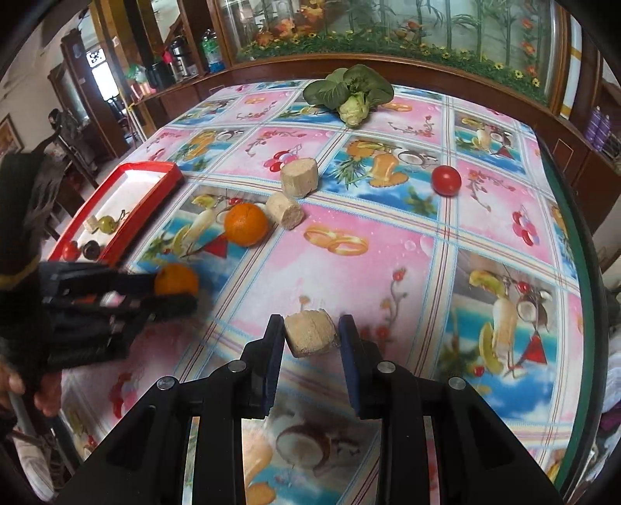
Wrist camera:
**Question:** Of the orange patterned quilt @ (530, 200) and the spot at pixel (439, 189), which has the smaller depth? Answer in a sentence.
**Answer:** I don't see the orange patterned quilt anywhere in the frame.

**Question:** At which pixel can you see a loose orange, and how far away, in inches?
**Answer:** (247, 224), 6.9 inches

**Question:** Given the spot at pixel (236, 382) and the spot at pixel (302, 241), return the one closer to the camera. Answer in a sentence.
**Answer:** Pretty sure it's the spot at pixel (236, 382).

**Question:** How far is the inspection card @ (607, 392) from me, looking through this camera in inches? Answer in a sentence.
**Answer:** I don't see any inspection card in this image.

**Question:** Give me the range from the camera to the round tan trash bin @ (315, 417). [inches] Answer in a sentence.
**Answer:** No round tan trash bin in view, so I can't say.

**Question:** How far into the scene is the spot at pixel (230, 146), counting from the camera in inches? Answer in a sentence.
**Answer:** Its depth is about 12.1 inches.

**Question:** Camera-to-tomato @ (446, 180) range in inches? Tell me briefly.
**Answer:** Approximately 7.4 inches.

